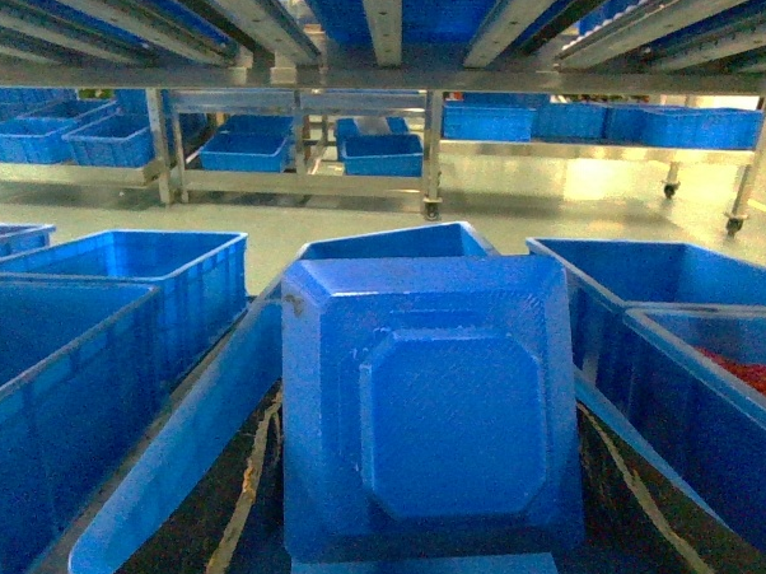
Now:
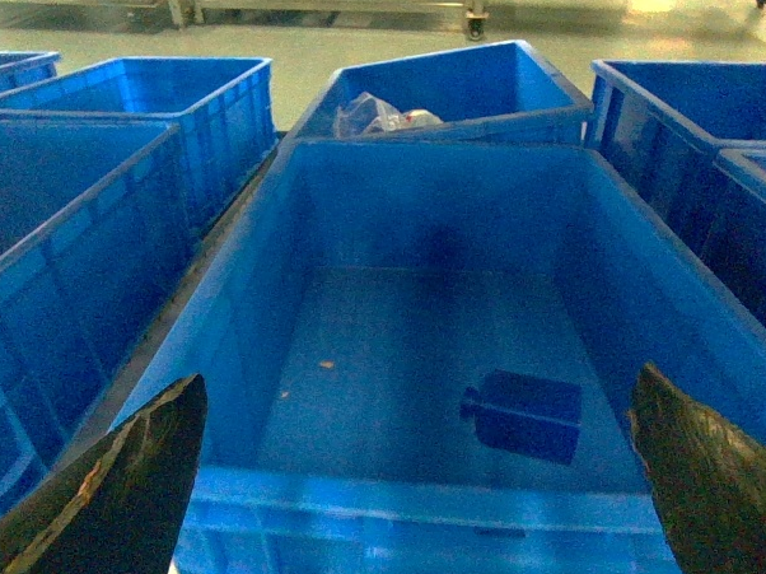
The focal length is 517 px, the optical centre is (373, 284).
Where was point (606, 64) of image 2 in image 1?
[536, 241]
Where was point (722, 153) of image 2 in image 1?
[628, 312]
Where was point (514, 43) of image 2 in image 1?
[458, 224]
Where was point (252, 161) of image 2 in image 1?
[224, 321]
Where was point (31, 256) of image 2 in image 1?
[13, 397]
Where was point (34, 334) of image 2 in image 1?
[0, 475]
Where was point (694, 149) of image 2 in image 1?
[608, 310]
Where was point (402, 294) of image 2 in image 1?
hidden
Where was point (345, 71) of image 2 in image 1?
[313, 245]
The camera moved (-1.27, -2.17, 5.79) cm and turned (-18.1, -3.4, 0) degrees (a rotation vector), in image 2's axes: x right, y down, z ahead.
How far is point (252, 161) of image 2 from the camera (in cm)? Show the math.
In image 1: (224, 321)
Lens distortion: small
With the camera's turn undone = (224, 321) rotated by (18.1, 3.4, 0) degrees = (253, 156)
Disparity in y = 156 - 161 = -5 px, too small to triangulate
Depth: about 90.9 cm
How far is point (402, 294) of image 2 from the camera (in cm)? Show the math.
In image 1: hidden, so can't triangulate
Depth: about 58.8 cm
